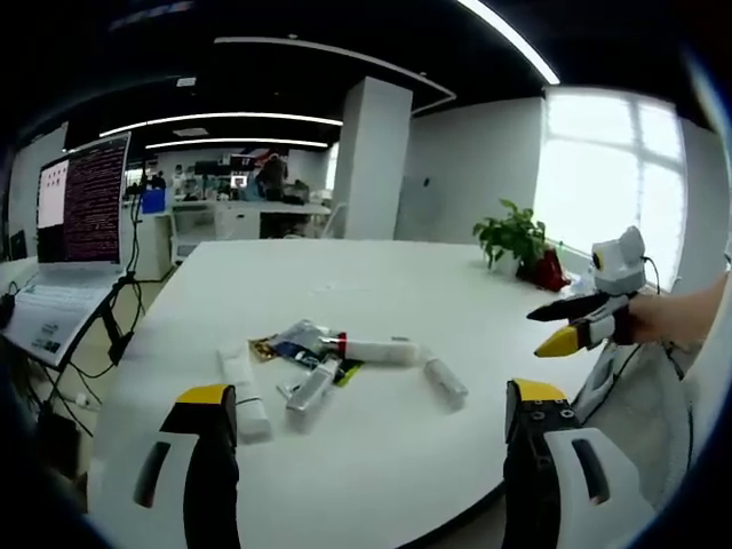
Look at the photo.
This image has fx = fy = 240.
- How far is the smooth white table at (379, 292) from where the picture was taken (centimeters)?
- 68.1cm
- Now find how far the smooth white table at (379, 292) is from the skincare tubes at (331, 360). Give it in centimeters.
- 34.8cm
- Determine the distance from pixel (402, 285) to pixel (215, 220). Give it in centimeters.
- 161.0cm
- What's the range from the camera to the skincare tubes at (331, 360) (centimeters)?
- 35.3cm
- Let me know the depth of pixel (408, 455). Give it in centimeters.
- 22.7cm
- So how far away from us is pixel (463, 317) in this picture (centimeters)?
- 59.0cm
- Need depth of pixel (215, 220) from the camera. Give it in centimeters.
- 157.5cm
